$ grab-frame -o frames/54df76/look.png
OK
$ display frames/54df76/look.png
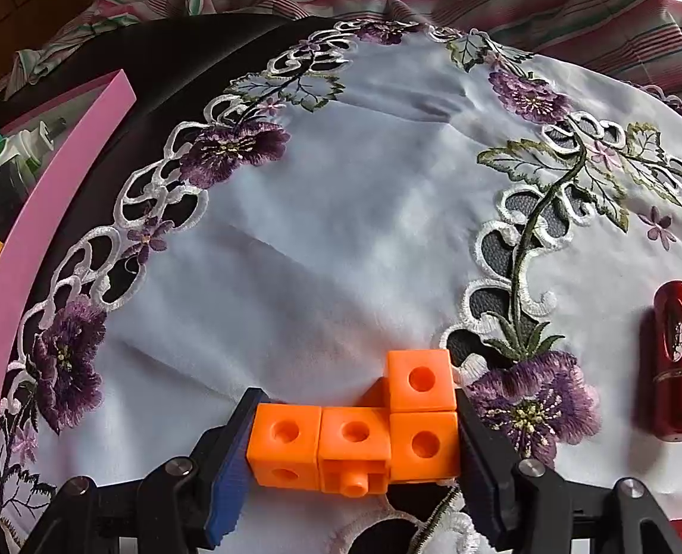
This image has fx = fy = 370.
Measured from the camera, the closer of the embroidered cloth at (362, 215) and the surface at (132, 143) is the embroidered cloth at (362, 215).
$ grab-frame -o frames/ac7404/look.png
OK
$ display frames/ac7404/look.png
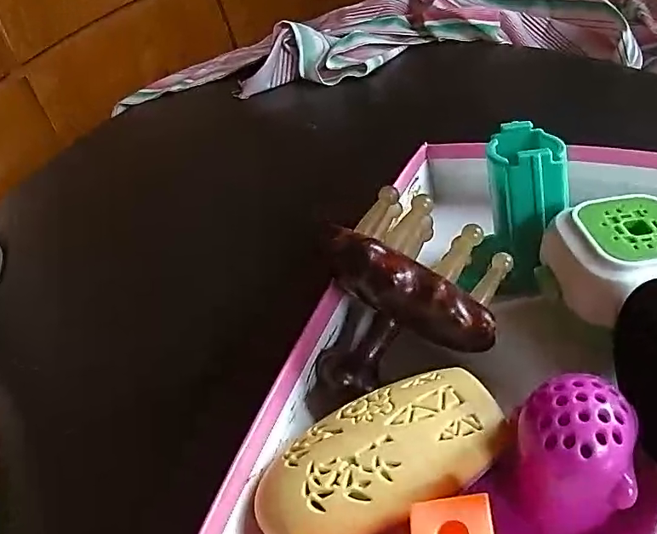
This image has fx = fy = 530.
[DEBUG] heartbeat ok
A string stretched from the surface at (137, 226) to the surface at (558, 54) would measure 41 centimetres.
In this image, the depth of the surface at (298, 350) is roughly 17 centimetres.
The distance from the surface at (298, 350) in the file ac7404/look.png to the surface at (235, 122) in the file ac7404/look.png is 39 centimetres.
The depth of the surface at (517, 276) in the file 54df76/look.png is 14 centimetres.
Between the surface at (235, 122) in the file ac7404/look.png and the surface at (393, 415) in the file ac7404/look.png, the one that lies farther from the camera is the surface at (235, 122) in the file ac7404/look.png.
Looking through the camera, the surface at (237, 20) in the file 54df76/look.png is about 33 centimetres away.
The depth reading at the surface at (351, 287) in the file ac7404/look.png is 16 centimetres.
